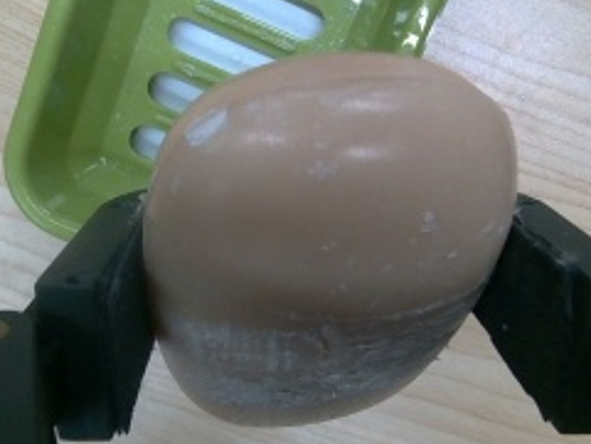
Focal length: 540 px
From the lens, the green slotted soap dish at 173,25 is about 158 millimeters away.
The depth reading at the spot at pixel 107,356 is 70 millimeters.
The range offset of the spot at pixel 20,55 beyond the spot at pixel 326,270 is 92 millimeters.
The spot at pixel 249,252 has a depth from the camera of 74 millimeters.
